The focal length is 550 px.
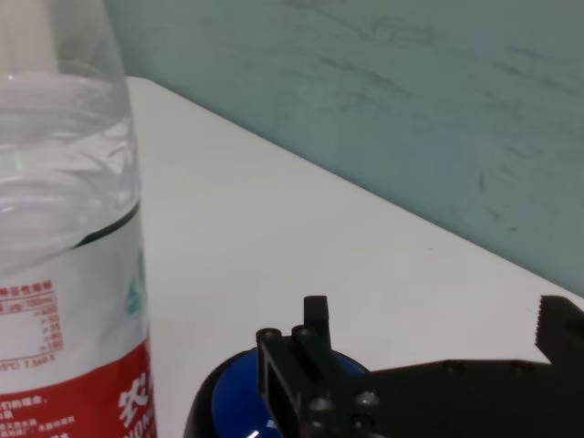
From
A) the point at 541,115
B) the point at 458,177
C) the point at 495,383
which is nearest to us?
the point at 495,383

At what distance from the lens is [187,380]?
10.54 inches

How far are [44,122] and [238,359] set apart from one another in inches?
5.55

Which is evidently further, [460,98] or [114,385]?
[460,98]

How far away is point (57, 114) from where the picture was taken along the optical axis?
11.7 cm

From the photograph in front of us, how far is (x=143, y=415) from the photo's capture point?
0.540 feet

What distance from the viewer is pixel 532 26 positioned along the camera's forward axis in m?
0.34

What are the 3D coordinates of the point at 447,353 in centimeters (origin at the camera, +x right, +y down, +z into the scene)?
(7.9, 6.8, 29.6)

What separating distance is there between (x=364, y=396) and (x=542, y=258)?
0.31 metres

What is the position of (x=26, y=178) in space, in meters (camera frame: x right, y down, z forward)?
(-0.057, -0.010, 0.115)

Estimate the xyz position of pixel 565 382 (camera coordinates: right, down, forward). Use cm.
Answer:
(5.5, 3.2, 11.6)

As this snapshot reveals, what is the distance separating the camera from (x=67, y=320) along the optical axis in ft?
0.42

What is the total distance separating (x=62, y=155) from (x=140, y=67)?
79.6 cm

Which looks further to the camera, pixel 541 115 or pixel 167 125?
pixel 167 125

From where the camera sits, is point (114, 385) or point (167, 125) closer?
point (114, 385)

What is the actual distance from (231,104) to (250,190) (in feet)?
0.70

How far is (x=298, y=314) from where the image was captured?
0.32 m

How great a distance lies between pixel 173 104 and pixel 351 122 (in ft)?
1.03

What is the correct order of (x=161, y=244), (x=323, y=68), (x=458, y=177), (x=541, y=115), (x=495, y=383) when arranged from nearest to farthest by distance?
(x=495, y=383) < (x=541, y=115) < (x=161, y=244) < (x=458, y=177) < (x=323, y=68)

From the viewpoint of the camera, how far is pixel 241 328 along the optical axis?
0.30 meters

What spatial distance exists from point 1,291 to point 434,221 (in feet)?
1.21

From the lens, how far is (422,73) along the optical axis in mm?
419

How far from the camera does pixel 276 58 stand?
0.56 metres
